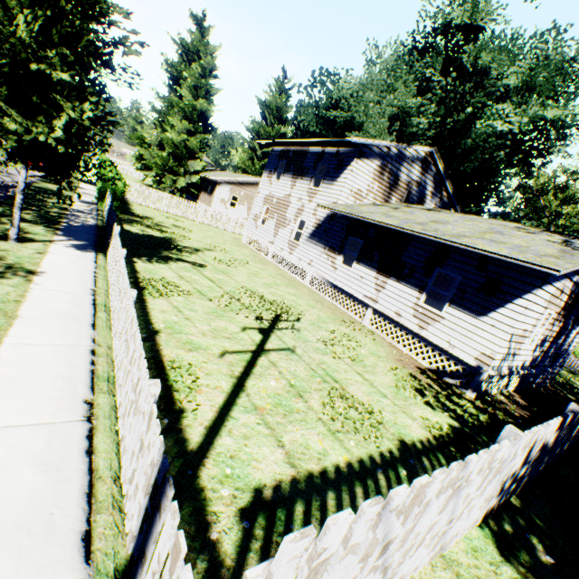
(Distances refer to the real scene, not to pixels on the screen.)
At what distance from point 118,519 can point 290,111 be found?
158 ft

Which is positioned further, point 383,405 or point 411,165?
point 411,165

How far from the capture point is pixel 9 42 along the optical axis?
5672mm

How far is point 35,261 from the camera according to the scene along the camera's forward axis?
733 cm

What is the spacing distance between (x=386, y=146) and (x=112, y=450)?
17339 mm

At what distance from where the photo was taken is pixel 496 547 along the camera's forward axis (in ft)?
14.0

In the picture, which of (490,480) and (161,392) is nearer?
(490,480)

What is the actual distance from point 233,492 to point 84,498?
1594 millimetres

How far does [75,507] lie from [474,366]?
1077cm

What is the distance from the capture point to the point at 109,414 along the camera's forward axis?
389 centimetres

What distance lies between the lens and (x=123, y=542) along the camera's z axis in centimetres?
271

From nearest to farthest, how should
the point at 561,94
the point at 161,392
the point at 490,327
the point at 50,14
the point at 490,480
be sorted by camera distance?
the point at 490,480 → the point at 161,392 → the point at 50,14 → the point at 490,327 → the point at 561,94

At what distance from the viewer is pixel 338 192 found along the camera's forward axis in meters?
16.2

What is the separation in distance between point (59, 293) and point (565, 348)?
2019 cm

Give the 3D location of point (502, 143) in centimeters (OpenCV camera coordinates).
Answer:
(1865, -1279, 2534)

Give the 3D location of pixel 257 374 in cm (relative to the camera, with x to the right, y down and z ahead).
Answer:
(-70, 186, 631)

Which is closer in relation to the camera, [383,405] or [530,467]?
[530,467]

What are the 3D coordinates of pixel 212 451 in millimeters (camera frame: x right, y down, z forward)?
(-1082, 2272, 4051)

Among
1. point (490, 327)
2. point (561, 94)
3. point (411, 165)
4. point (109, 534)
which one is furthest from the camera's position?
point (561, 94)

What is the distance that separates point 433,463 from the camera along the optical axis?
18.4 ft

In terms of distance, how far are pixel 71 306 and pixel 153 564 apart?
556 centimetres

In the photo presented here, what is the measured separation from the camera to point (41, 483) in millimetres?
2875

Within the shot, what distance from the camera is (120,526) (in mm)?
2816
